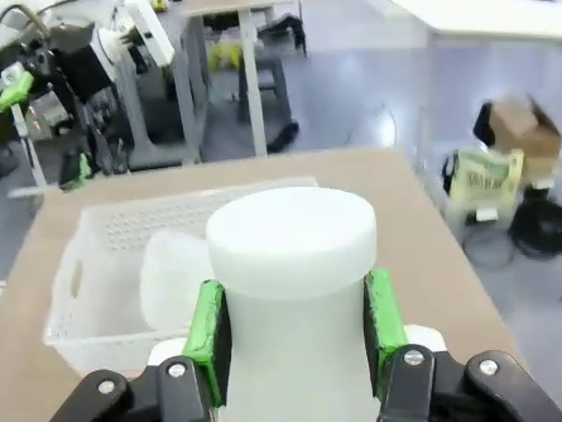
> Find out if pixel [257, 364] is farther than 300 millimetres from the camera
no
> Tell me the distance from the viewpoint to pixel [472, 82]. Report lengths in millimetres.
approx. 3300 millimetres
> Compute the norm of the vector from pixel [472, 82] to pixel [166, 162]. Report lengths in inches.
approx. 95.1 inches
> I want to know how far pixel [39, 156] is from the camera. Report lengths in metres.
approx. 2.736 metres
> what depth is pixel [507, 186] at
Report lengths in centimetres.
approx. 176.3 centimetres
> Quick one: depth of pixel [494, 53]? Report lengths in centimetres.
approx. 393.0 centimetres
